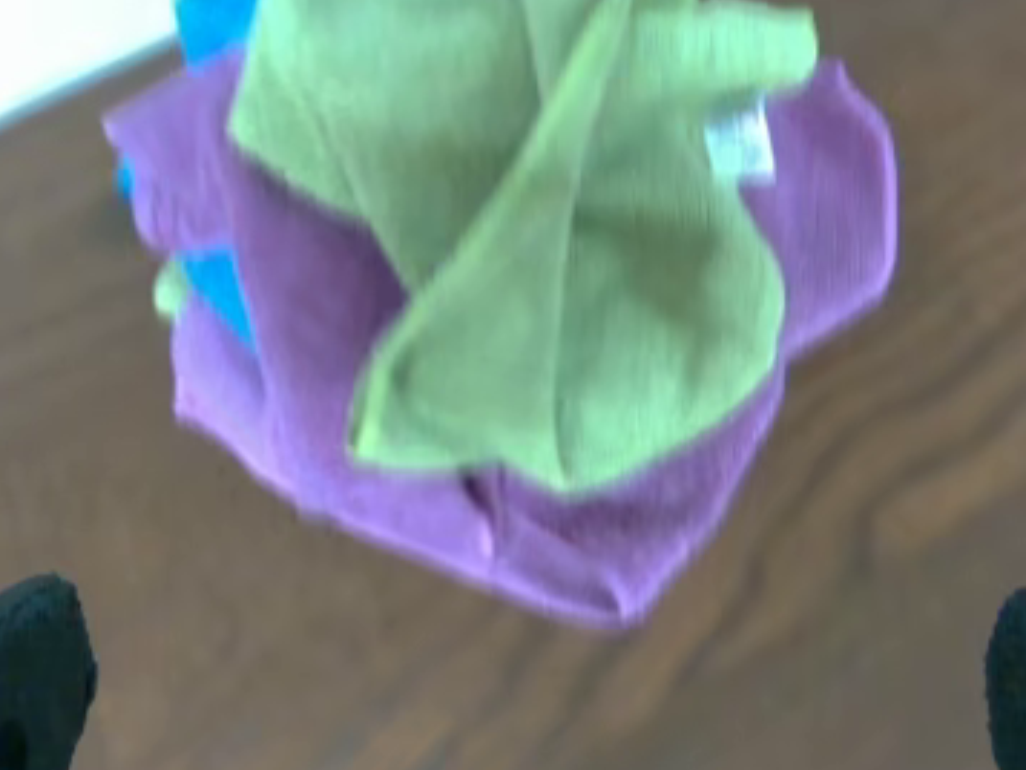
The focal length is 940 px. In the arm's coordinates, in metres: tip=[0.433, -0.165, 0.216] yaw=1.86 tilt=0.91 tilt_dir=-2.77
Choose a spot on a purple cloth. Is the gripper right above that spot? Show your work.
Purple cloth: pixel (579, 558)
Spot straight below the gripper: (606, 747)
Error right in the image ≈ -0.006 m
Error up in the image ≈ 0.054 m
Image right, in the arm's axes = (cos(yaw), sin(yaw)) = (cos(1.86), sin(1.86)) = (-0.285, 0.958)
Image up, in the arm's axes = (-sin(yaw), cos(yaw)) = (-0.958, -0.285)
Move = error right · image right + error up · image up = -0.006 · (-0.285, 0.958) + 0.054 · (-0.958, -0.285) = (-0.050, -0.021) m
Target = tip + move = (0.433, -0.165) + (-0.050, -0.021) = (0.383, -0.186) m
Length of the move = √((-0.050)² + (-0.021)²) = 0.054 m
Lined up (within 0.02 m)? 0.054 ≥ 0.02, so no
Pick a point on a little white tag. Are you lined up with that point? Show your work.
Little white tag: pixel (740, 145)
Spot straight below the gripper: (606, 747)
Error right in the image ≈ 0.051 m
Error up in the image ≈ 0.173 m
Image right, in the arm's axes = (cos(yaw), sin(yaw)) = (cos(1.86), sin(1.86)) = (-0.285, 0.958)
Image up, in the arm's axes = (-sin(yaw), cos(yaw)) = (-0.958, -0.285)
Move = error right · image right + error up · image up = 0.051 · (-0.285, 0.958) + 0.173 · (-0.958, -0.285) = (-0.180, 0.000) m
Target = tip + move = (0.433, -0.165) + (-0.180, 0.000) = (0.253, -0.165) m
Length of the move = √((-0.180)² + 0.000²) = 0.180 m
Lined up (within 0.02 m)? 0.180 ≥ 0.02, so no
